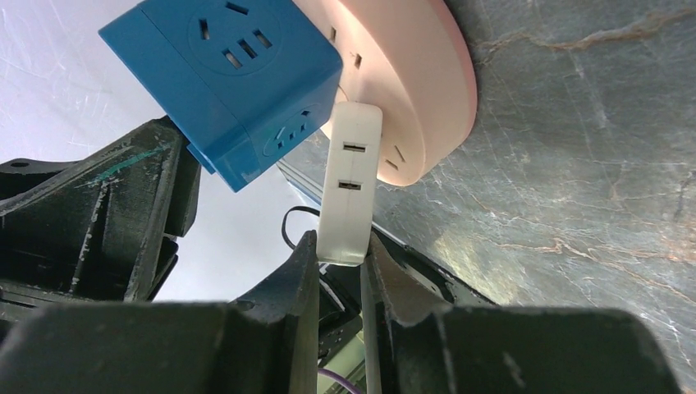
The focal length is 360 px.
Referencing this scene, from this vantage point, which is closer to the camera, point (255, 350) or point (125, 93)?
point (255, 350)

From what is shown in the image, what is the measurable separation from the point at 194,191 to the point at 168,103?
0.088 metres

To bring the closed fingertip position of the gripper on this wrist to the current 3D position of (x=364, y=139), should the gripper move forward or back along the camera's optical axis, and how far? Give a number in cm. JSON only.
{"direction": "back", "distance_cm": 2.5}

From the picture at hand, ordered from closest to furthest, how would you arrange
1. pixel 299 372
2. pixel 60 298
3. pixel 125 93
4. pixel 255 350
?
1. pixel 255 350
2. pixel 299 372
3. pixel 60 298
4. pixel 125 93

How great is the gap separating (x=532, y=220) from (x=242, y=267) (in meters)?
0.609

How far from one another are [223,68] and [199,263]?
577 millimetres

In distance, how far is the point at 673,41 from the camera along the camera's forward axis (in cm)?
7.3

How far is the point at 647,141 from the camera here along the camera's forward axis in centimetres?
9.1

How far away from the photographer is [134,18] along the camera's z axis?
11.9cm

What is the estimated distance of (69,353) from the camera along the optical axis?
3.2 cm

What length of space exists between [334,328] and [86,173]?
0.256 metres

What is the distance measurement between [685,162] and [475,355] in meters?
0.095

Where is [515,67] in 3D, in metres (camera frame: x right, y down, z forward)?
(0.052, -0.040, 0.108)

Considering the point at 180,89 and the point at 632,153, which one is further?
the point at 180,89

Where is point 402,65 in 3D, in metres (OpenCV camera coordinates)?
(0.017, -0.041, 0.110)

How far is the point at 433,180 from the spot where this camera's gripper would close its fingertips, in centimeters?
7.8

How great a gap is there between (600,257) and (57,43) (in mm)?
570

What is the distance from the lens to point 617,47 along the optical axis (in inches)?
3.22

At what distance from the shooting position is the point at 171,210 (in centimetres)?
19.3

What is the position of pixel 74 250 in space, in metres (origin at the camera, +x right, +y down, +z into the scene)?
(-0.116, 0.022, 0.150)

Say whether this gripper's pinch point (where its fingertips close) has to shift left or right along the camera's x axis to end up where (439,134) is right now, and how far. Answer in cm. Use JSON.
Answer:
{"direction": "right", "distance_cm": 3.5}

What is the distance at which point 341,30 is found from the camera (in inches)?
4.55

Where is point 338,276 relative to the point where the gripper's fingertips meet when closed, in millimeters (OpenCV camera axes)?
(-6, 64, 218)

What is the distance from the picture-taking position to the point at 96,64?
45.0cm

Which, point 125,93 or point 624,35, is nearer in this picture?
point 624,35

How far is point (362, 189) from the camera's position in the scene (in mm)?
122

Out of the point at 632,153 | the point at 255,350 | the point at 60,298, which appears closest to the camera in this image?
the point at 255,350
